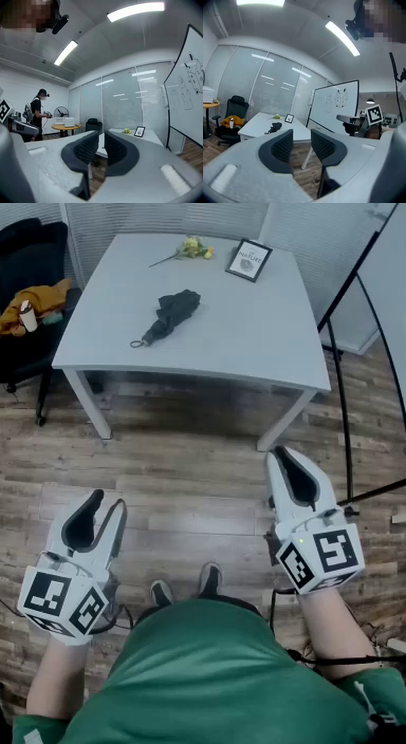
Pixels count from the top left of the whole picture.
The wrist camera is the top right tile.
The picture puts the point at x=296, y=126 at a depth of 112.2 cm.
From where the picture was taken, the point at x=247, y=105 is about 107.3 cm away.
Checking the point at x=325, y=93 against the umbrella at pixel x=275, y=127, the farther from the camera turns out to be the point at x=325, y=93.
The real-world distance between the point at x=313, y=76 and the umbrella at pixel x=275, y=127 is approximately 185.7 cm.
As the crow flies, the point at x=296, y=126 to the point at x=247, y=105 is 123.7 cm.
